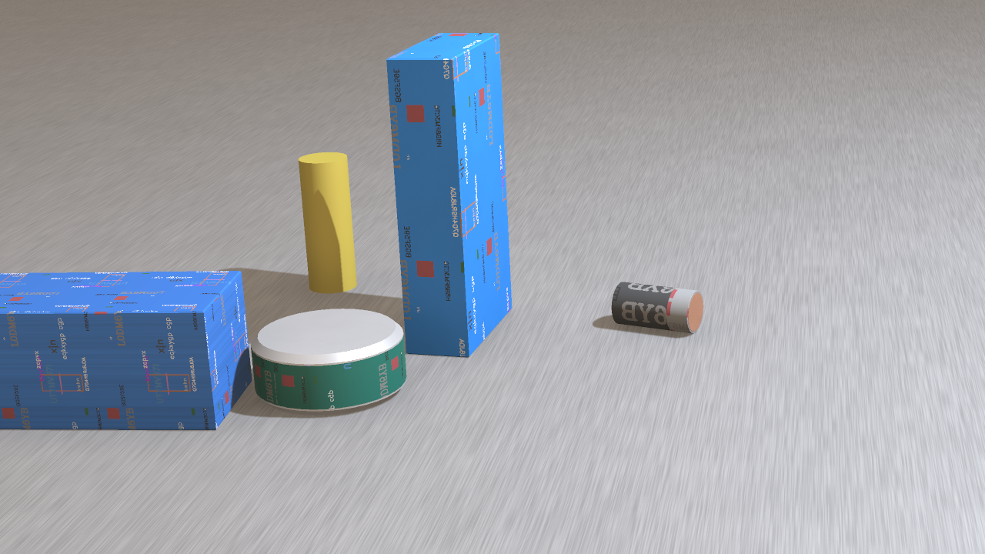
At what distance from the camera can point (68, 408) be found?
2.791 ft

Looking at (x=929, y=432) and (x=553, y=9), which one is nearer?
(x=929, y=432)

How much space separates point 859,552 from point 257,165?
881 mm

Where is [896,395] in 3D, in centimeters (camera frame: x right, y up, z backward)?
(21.5, -6.3, -84.5)

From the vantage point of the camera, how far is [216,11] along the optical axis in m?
2.51

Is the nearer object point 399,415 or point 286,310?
point 399,415

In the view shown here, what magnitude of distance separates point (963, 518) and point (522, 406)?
0.25 meters

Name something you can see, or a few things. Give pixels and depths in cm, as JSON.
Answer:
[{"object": "battery", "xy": [657, 307], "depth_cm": 95.0}, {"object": "can", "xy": [328, 362], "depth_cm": 84.5}]

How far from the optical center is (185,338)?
0.83m

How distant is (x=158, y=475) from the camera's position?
0.79 metres

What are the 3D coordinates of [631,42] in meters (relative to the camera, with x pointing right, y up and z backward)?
(0.176, 0.297, -2.011)

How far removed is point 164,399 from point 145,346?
31 millimetres

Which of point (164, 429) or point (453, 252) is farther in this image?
point (453, 252)

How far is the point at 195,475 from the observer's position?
79.0cm

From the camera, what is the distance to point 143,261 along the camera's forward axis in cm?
116.2

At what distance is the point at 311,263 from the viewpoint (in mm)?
1065

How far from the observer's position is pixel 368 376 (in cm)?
85.5

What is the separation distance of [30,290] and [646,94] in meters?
0.93
